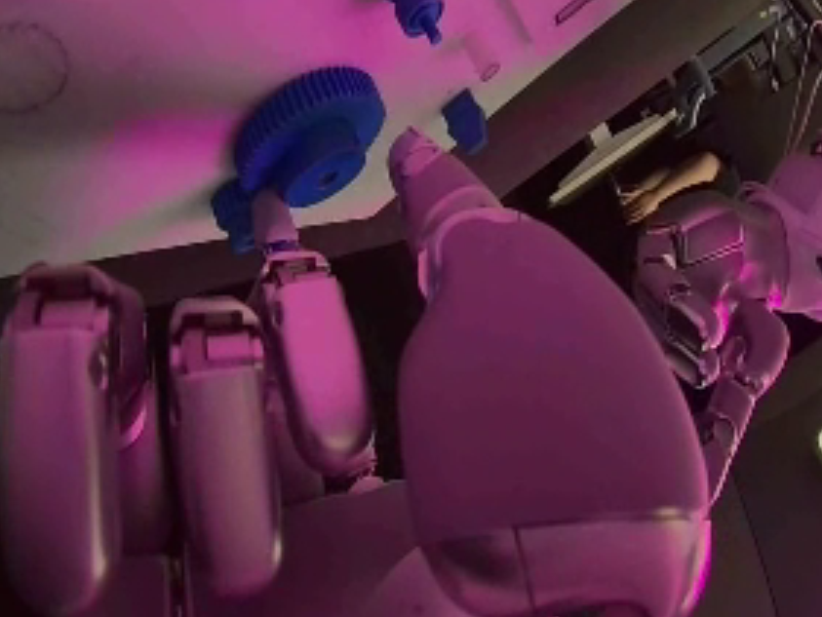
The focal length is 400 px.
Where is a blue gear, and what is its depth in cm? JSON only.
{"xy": [308, 135], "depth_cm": 13.0}
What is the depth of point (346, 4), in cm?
10.4
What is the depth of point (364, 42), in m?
0.123
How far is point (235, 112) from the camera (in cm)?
11.9
